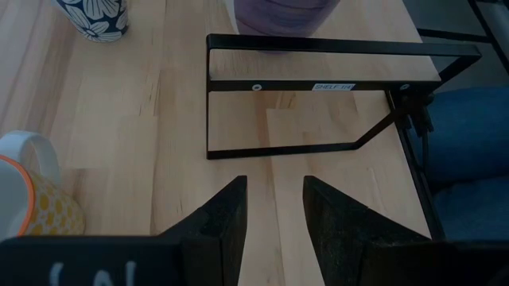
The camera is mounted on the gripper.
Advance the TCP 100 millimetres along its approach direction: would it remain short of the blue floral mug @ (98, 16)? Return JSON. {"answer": true}
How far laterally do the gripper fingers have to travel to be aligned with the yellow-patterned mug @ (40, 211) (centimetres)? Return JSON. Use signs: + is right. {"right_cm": -15.7}
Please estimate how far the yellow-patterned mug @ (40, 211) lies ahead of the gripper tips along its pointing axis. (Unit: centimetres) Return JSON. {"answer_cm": 4.9}
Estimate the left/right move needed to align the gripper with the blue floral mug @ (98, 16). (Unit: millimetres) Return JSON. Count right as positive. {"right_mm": -198}
